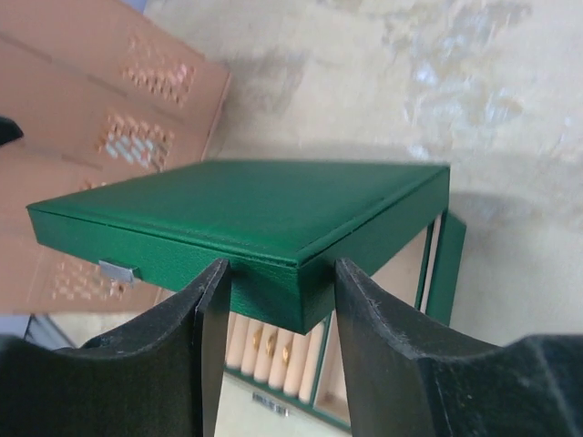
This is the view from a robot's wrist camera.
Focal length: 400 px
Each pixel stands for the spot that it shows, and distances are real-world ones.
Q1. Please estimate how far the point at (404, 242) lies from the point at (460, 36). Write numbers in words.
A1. Two hundred thirty-six millimetres.

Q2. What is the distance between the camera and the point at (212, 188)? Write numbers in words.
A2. Two hundred forty-five millimetres.

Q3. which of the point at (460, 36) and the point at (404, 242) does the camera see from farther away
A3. The point at (460, 36).

